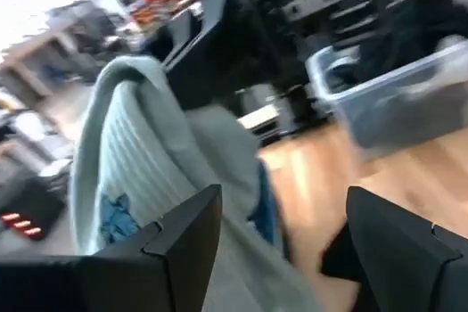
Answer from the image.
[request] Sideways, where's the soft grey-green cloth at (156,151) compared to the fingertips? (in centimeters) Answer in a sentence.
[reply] Measured left/right from the fingertips, the soft grey-green cloth at (156,151) sits 5.7cm left.
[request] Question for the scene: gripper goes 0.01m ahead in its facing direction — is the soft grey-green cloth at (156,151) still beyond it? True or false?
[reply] True
